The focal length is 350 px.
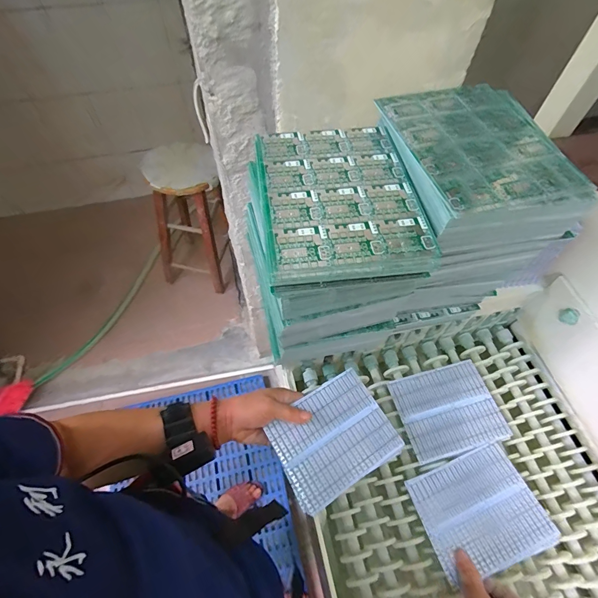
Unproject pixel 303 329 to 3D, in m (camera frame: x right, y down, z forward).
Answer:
(0.005, 0.033, 0.371)

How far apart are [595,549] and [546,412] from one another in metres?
0.170

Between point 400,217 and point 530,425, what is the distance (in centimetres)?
42.4

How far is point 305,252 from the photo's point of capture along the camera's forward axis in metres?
0.291

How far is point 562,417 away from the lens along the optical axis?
532 mm

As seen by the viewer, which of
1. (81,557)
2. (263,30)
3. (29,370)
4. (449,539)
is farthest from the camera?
(29,370)

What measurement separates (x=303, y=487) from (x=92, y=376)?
1.286m

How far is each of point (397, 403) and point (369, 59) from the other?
545mm

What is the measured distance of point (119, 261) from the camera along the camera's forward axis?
1981 millimetres

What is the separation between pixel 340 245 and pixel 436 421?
0.351 m

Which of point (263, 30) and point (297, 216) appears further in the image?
point (263, 30)

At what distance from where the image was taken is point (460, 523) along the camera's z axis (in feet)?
1.442

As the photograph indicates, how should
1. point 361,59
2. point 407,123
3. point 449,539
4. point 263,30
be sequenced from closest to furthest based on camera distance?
1. point 407,123
2. point 449,539
3. point 263,30
4. point 361,59

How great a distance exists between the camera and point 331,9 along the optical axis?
0.490 m

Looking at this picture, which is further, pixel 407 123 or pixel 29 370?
pixel 29 370

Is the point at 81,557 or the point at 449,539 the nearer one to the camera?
the point at 81,557

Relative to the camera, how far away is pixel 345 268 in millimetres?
287

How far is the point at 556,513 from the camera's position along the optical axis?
45.9 cm

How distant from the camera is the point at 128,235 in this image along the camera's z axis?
1964mm

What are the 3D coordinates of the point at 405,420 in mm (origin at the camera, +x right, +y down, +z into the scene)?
(157, 179, 511)

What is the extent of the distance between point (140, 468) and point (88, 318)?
184.9 cm

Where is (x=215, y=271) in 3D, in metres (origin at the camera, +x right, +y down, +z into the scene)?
(-0.379, -0.126, 1.572)

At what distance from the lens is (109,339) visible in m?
1.484
